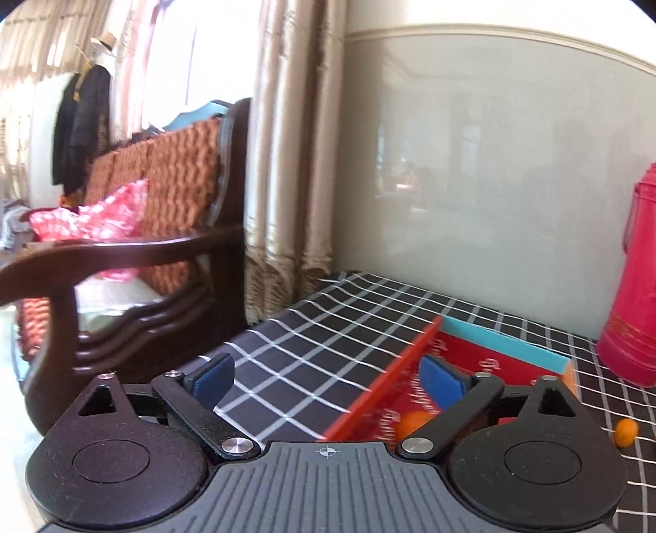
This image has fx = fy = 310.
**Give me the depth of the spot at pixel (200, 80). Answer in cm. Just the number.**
96.8

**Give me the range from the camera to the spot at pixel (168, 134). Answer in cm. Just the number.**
79.4

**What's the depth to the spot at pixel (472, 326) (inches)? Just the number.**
12.0

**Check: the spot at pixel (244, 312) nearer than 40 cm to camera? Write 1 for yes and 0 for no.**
0

